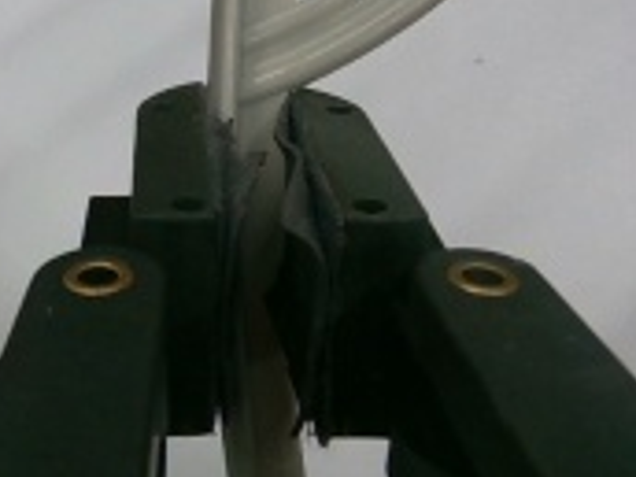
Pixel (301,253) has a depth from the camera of 90 mm.
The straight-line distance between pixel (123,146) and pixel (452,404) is 279 mm.
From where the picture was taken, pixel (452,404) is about 71 mm away.
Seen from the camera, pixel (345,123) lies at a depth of 102 mm.
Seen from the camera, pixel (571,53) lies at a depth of 360 mm.
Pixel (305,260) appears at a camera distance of 89 mm.
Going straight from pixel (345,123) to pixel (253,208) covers 16 mm.
